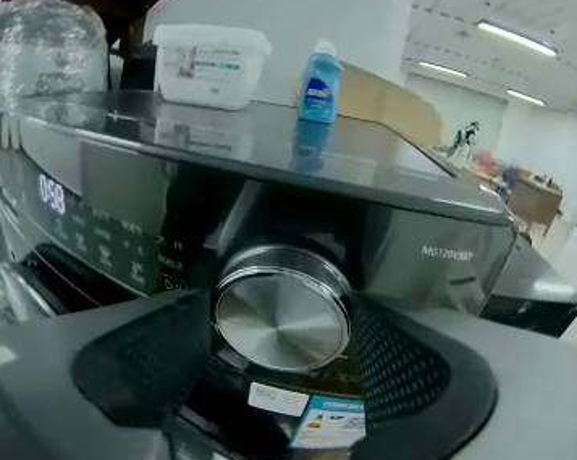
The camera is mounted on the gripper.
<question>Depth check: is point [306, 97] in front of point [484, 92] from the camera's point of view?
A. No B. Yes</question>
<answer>B</answer>
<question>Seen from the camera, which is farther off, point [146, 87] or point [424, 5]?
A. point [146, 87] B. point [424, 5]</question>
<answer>B</answer>
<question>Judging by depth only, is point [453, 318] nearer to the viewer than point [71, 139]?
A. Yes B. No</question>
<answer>A</answer>
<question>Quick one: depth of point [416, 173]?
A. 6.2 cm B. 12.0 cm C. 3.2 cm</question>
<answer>B</answer>
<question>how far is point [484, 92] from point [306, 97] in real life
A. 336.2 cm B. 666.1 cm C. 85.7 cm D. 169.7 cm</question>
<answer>B</answer>
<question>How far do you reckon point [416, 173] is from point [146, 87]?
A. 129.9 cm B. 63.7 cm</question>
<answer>A</answer>
